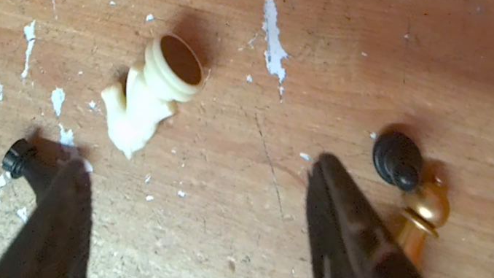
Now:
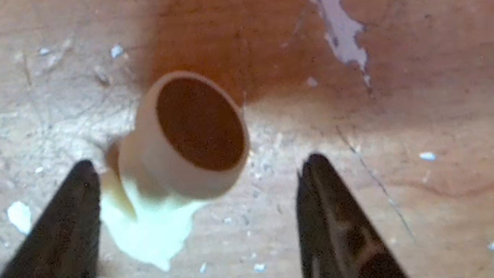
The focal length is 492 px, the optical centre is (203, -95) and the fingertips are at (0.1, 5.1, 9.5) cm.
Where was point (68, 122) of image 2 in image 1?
[108, 49]
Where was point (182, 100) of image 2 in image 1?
[175, 47]
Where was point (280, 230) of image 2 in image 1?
[202, 171]
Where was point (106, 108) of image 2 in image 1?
[131, 48]
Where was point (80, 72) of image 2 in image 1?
[126, 22]
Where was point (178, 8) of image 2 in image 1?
[190, 5]
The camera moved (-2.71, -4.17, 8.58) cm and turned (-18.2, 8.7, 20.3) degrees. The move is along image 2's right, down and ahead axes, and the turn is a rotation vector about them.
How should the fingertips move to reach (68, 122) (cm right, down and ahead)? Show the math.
In image 1: (108, 49)
Lens distortion: small
Corrected for the turn = (108, 49) rotated by (18.2, -8.7, -20.3) degrees = (64, -70)
Disparity in y = -70 - 122 = -192 px
Pixels from centre = -70 - (-95) = 25 px
Depth = (focal length · move down - pixels from centre · move ahead) / disparity = (492 · (-4.17) - 25 · 8.58) / (-192) = (-2051.64 - 214.5) / (-192) = -2266.14 / (-192) = 11.8 cm
Right of the camera ≈ -3.2 cm
Down from the camera ≈ 4.8 cm
Offset = (right, down, depth) - fingertips = (-3.2, 4.8, 11.8) - (0.1, 5.1, 9.5) = (-3.3, -0.3, 2.3) cm
Would closing now pinch that exact spot? no
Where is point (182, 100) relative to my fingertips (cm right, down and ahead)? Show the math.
In image 1: (175, 47)
Lens distortion: small
Corrected for the turn = (175, 47) rotated by (18.2, -8.7, -20.3) degrees = (125, -95)
Disparity in y = -95 - 100 = -195 px
Pixels from centre = -95 - (-95) = 0 px
Depth = (focal length · move down - pixels from centre · move ahead) / disparity = (492 · (-4.17) - 0 · 8.58) / (-195) = (-2051.64 - 0) / (-195) = -2051.64 / (-195) = 10.5 cm
Right of the camera ≈ -0.4 cm
Down from the camera ≈ 3.9 cm
Offset = (right, down, depth) - fingertips = (-0.4, 3.9, 10.5) - (0.1, 5.1, 9.5) = (-0.5, -1.2, 1.0) cm
Would closing now pinch that exact spot? maybe
